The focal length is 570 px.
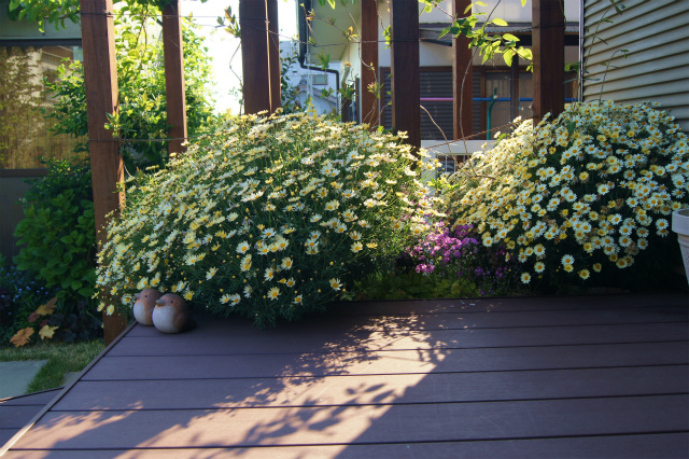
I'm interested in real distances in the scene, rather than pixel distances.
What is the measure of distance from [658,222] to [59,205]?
4.03 meters

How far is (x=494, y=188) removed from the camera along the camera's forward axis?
3.26 metres

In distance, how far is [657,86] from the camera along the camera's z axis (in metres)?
3.34

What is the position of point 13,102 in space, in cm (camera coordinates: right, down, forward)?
(-323, -123, 553)

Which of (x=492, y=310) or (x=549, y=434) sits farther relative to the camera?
(x=492, y=310)

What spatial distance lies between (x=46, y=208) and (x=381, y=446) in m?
3.77

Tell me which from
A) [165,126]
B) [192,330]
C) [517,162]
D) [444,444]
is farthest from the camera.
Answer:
[165,126]

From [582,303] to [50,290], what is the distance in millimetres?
3964

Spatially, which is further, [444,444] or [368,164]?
[368,164]

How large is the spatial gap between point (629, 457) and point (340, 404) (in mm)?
803

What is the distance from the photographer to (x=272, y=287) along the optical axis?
2320 millimetres

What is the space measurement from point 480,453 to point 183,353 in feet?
4.18

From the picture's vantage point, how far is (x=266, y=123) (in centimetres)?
300

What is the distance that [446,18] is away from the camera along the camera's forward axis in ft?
26.7

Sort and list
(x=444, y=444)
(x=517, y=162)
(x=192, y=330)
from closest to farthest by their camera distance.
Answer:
(x=444, y=444)
(x=192, y=330)
(x=517, y=162)

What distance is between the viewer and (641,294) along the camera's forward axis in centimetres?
287

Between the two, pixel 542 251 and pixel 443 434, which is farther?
pixel 542 251

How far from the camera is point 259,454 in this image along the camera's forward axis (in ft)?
4.91

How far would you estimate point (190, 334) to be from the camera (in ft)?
8.17

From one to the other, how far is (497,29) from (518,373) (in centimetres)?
696

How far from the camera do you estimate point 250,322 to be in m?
2.62

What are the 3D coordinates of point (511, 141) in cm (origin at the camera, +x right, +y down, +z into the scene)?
(100, -52, 338)

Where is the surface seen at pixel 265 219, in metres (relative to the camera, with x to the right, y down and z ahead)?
(-0.33, -0.04, 2.38)
